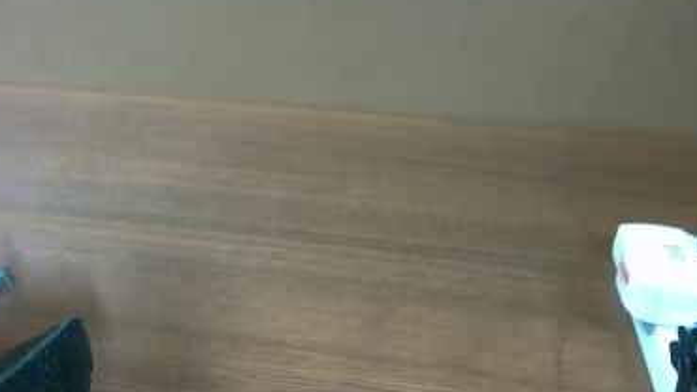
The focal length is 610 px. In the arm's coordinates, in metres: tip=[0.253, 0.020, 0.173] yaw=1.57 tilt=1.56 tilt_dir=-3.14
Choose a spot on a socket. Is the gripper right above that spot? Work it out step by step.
Socket: at (675, 274)
Going straight down, the gripper lands: below the image
Offset right in the image: about 0.160 m
Offset up in the image: about 0.193 m
Image right, in the arm's axes = (cos(yaw), sin(yaw)) = (cos(1.57), sin(1.57)) = (0.001, 1.000)
Image up, in the arm's axes = (-sin(yaw), cos(yaw)) = (-1.000, 0.001)
Move = offset right * image right + offset up * image up = 0.160 * (0.001, 1.000) + 0.193 * (-1.000, 0.001) = (-0.193, 0.160) m
Goal = tip + move = (0.253, 0.020) + (-0.193, 0.160) = (0.060, 0.180) m
Length of the move = sqrt((-0.193)^2 + 0.160^2) = 0.251 m
Lined up (within 0.02 m)? 0.251 >= 0.02, so no
